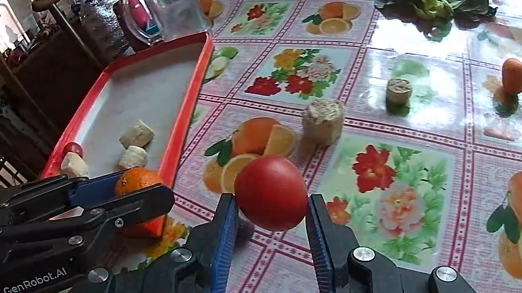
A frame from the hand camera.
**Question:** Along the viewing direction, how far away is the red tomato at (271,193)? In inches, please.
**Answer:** Looks like 4.3 in.

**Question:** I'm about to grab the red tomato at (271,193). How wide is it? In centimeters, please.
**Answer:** My estimate is 2.9 cm.

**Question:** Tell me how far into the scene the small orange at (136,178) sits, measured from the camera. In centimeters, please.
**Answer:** Roughly 15.7 cm.

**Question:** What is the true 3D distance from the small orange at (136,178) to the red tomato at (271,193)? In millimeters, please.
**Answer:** Around 96 mm.

